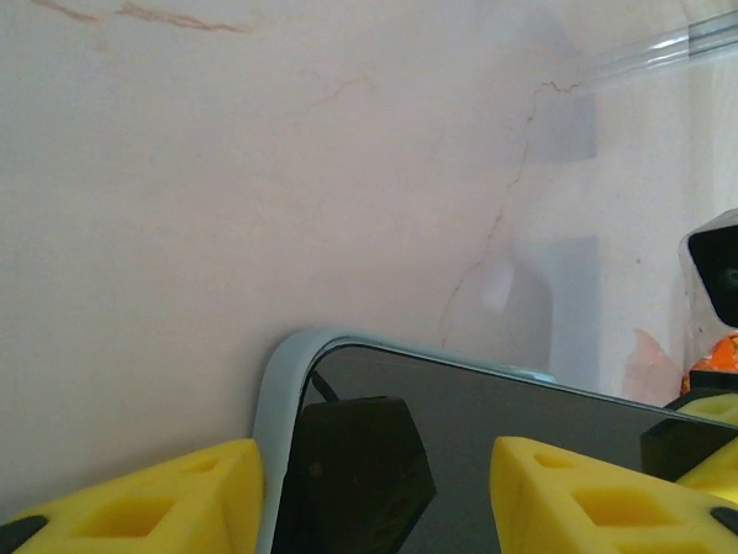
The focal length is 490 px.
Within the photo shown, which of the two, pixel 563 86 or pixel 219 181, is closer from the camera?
pixel 219 181

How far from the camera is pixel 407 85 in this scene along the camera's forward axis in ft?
0.484

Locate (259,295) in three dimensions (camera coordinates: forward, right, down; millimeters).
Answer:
(105, -24, 4)

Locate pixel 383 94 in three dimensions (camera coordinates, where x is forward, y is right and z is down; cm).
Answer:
(13.9, 0.4, -5.2)

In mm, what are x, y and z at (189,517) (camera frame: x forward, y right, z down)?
(64, -24, 32)

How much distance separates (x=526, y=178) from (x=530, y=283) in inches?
1.81

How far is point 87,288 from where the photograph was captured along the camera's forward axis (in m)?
0.079

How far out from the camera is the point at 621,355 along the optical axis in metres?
0.327

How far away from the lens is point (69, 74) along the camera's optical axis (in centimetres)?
7.8

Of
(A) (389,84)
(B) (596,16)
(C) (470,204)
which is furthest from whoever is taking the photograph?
(B) (596,16)

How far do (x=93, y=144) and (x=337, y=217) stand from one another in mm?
58

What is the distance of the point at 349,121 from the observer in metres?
0.128

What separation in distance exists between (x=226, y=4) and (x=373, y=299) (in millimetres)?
77

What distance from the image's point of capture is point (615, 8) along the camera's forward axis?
1.092 feet

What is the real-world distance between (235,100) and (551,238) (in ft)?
0.582

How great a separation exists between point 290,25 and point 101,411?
91 mm

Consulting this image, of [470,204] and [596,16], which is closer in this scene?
[470,204]

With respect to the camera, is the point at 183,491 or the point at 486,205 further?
the point at 486,205

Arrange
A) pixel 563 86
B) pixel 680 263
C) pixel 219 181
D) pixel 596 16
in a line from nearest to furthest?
pixel 219 181, pixel 563 86, pixel 596 16, pixel 680 263

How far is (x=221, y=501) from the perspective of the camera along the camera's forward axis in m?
0.072

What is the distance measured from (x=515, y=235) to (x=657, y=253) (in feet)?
0.951

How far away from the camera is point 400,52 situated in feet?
0.477

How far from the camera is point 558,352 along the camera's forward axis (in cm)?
23.8
